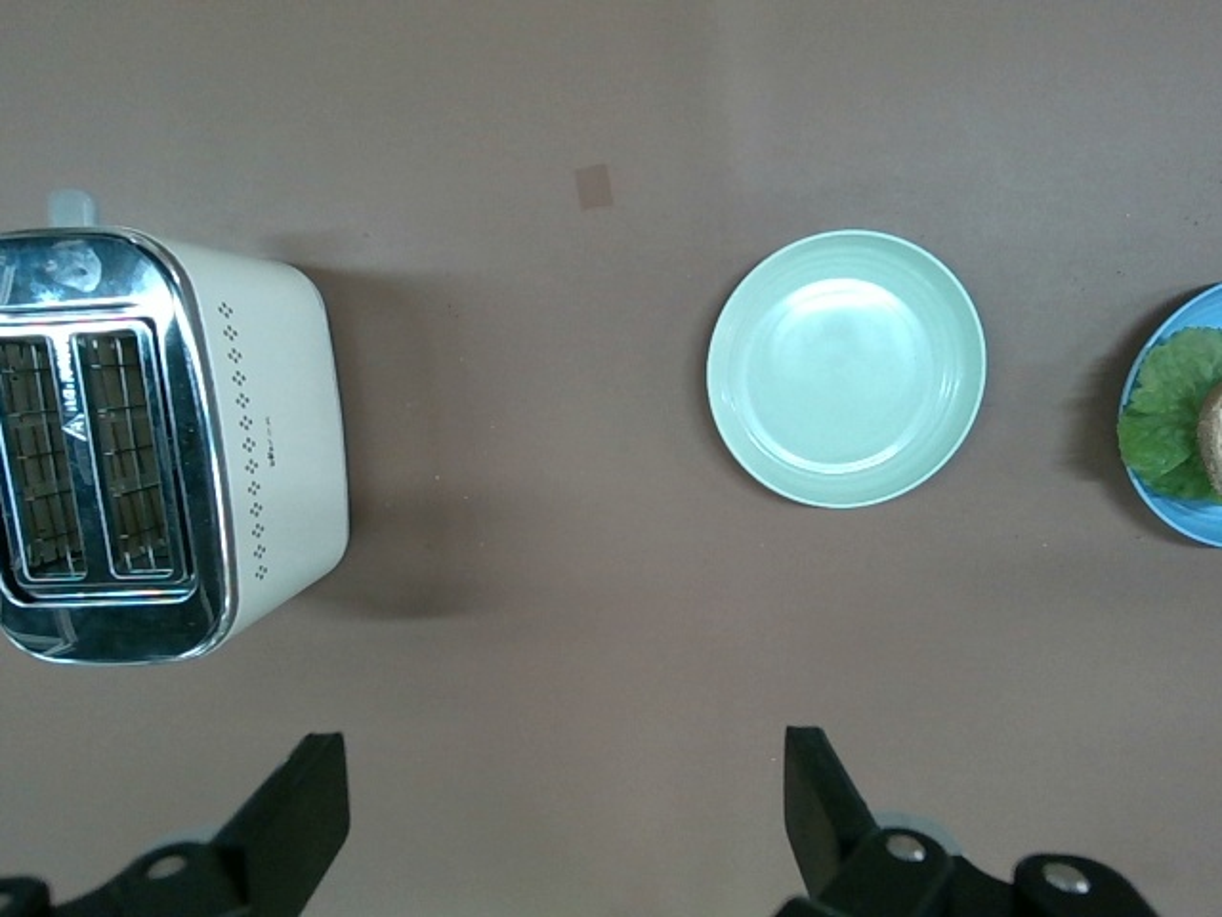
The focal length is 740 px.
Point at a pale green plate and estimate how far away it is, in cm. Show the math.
Position in the image: (846, 352)
Opposite edges: (707, 369), (984, 369)
Size in the image = 984 - 707 = 277 px
Actual size: about 19.9 cm
Depth = focal length * actual size / size in the image = 740 * 19.9 / 277 = 53.2 cm
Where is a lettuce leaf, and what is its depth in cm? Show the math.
Position in the image: (1156, 430)
Opposite edges: (1169, 337), (1169, 495)
Size in the image = 495 - 337 = 158 px
Actual size: about 11.4 cm
Depth = focal length * actual size / size in the image = 740 * 11.4 / 158 = 53.4 cm
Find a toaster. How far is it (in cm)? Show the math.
Position in the image: (176, 488)
Opposite edges: (173, 243), (173, 660)
Size in the image = 660 - 243 = 417 px
Actual size: about 23.7 cm
Depth = focal length * actual size / size in the image = 740 * 23.7 / 417 = 42.1 cm
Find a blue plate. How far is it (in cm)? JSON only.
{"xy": [1194, 516], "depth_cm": 54.1}
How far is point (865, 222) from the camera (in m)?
0.536
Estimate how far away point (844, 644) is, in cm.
58.9
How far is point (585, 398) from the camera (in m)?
0.570
